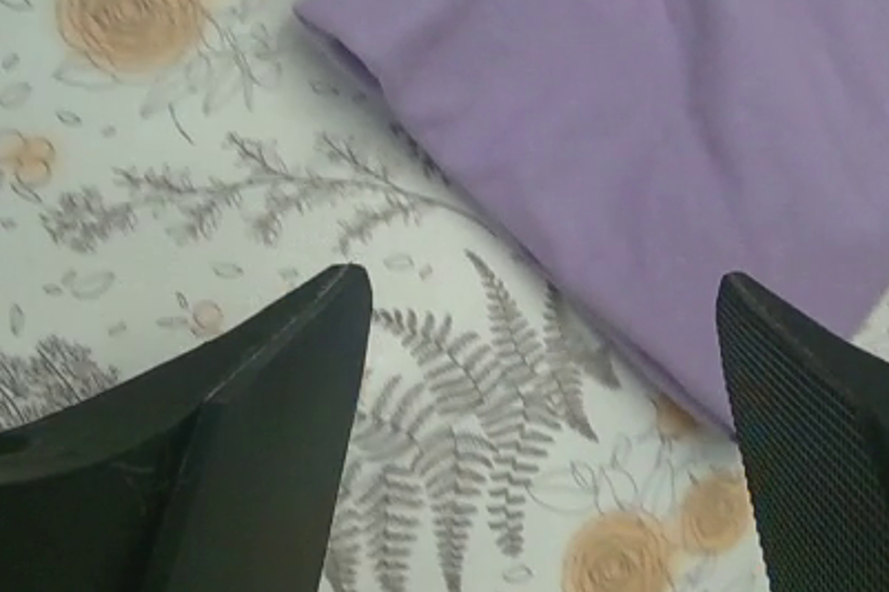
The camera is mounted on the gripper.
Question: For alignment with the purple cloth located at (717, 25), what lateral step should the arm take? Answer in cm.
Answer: Probably 6.2 centimeters right.

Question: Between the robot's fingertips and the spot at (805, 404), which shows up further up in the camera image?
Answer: The robot's fingertips are further up in the camera image.

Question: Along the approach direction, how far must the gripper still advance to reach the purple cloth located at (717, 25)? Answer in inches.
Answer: Approx. 6.2 inches.

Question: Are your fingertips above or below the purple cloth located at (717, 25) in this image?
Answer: The fingertips appear below the purple cloth located at (717, 25) in the image.

